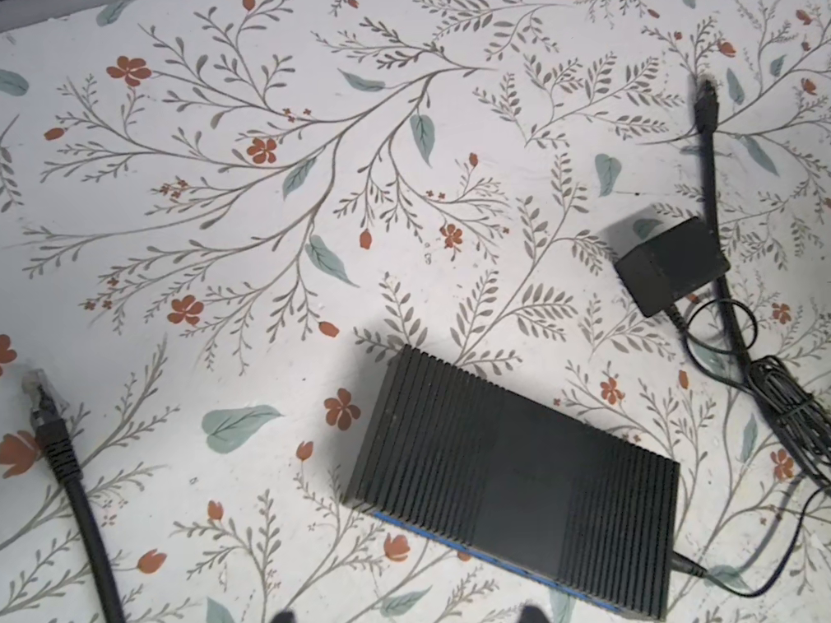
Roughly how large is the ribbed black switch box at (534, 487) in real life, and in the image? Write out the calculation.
Physical size: about 14.1 cm
Edges: (371, 422), (672, 542)
Size in the image = sqrt((672 - 371)^2 + (542 - 422)^2) = 324 px
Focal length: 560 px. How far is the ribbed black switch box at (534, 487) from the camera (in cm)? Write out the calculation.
Distance = focal length * physical size / size in the image = 560 * 14.1 / 324 = 24.4 cm
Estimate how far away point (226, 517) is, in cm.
22.6
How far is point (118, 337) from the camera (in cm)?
23.9
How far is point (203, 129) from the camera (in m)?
0.283
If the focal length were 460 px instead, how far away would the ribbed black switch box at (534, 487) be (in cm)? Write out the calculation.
Distance = focal length * physical size / size in the image = 460 * 14.1 / 324 = 20.0 cm
